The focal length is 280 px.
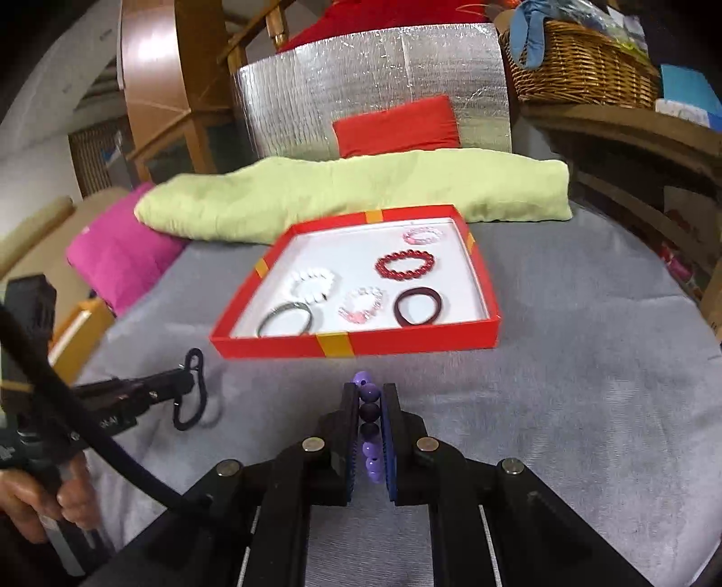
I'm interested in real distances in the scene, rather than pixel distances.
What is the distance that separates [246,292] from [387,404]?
270 mm

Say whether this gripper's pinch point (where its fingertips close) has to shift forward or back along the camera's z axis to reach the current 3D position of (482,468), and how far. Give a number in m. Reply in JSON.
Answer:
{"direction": "back", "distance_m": 0.061}

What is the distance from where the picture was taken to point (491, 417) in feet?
0.530

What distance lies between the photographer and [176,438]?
0.187m

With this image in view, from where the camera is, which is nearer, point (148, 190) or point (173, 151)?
point (148, 190)

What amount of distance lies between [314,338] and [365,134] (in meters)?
0.841

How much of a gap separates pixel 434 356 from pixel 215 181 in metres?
0.608

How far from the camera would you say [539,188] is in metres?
0.344

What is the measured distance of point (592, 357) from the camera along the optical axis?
174 millimetres

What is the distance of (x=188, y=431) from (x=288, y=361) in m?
0.115

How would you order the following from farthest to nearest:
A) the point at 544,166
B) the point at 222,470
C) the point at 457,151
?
the point at 457,151, the point at 544,166, the point at 222,470

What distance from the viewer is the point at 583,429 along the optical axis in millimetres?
133

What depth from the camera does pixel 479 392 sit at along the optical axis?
17.9cm

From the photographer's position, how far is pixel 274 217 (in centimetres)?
43.4

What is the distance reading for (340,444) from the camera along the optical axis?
0.080 m

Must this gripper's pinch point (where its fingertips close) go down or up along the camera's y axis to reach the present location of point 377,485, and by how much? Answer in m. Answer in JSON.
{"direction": "down", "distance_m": 0.063}

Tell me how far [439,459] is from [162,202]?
647 mm

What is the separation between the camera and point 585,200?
0.725 m

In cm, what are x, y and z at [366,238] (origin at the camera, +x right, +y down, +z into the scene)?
(0.0, -11.6, 39.0)

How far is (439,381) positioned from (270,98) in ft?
3.677

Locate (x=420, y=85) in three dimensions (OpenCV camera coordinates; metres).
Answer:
(0.184, -0.786, 0.677)

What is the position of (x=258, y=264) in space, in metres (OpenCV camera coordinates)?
(-0.142, -0.071, 0.345)

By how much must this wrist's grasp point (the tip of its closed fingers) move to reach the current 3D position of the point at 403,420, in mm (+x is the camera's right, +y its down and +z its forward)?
(12, -1, -39)

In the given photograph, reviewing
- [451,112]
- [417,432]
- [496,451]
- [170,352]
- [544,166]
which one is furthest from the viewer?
[451,112]

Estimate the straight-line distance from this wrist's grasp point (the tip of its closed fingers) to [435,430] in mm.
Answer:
66

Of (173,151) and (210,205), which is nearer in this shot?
(210,205)

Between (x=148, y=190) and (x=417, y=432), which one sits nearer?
(x=417, y=432)
